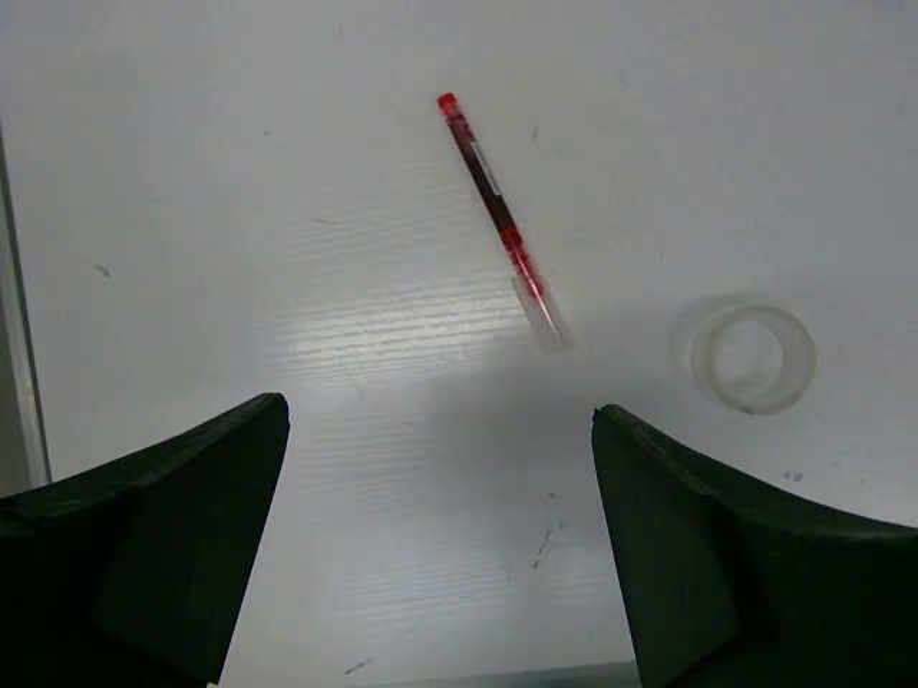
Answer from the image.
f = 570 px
1. How far is it, along the gripper's heading, from the fingertips to the red pen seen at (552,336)? Roughly is fine. Tell me briefly.
10 cm from the fingertips.
2. The red pen: left or right of the hand? Tell me briefly.
Pretty sure it's right.
